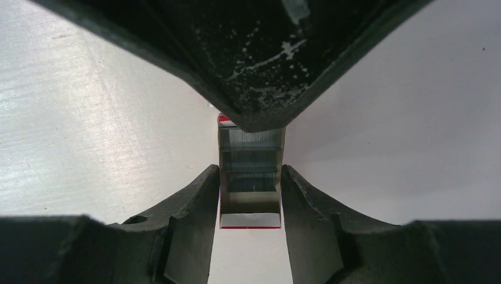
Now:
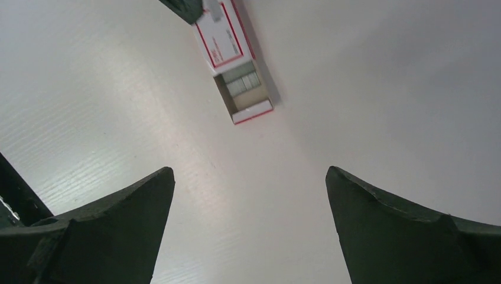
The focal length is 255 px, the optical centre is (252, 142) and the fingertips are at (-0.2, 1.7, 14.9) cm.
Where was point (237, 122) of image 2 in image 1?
[225, 226]
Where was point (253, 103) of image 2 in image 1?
[256, 209]
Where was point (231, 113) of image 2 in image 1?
[222, 212]
